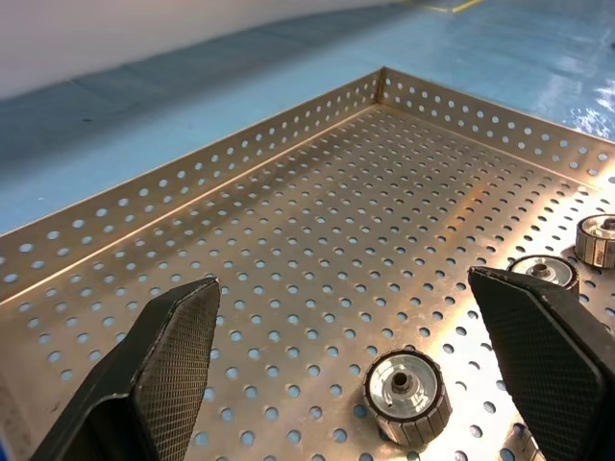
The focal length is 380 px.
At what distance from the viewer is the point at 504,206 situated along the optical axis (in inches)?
11.72

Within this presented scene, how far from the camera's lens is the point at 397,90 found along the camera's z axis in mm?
393

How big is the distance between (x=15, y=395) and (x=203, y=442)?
0.324 feet

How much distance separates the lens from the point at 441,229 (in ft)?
0.92

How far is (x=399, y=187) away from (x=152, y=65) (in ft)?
1.22

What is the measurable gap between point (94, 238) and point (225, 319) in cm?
10.9

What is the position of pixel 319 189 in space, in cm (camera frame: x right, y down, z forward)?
(1.1, -3.6, 31.0)

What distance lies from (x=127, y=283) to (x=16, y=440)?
3.76 inches

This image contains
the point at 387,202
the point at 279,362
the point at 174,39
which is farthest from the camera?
the point at 174,39

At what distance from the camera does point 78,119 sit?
38.1 cm

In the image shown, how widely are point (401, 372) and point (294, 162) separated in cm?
21.4

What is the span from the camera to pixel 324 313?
225mm

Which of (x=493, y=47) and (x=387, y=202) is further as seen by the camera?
(x=493, y=47)

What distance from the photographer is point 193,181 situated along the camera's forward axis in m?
0.29

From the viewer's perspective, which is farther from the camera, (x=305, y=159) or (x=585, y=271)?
(x=305, y=159)

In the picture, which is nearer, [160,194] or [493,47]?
[160,194]

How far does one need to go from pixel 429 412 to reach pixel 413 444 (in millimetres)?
21

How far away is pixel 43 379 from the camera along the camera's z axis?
19.1 cm

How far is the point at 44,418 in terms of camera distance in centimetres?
17.8

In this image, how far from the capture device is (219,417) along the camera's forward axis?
7.11 inches

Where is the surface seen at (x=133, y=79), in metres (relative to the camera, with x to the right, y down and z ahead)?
(-0.210, -0.188, 0.453)

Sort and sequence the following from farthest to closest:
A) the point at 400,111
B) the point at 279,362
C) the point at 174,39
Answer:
the point at 174,39 > the point at 400,111 > the point at 279,362

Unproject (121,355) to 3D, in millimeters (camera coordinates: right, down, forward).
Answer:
(-33, 22, 67)
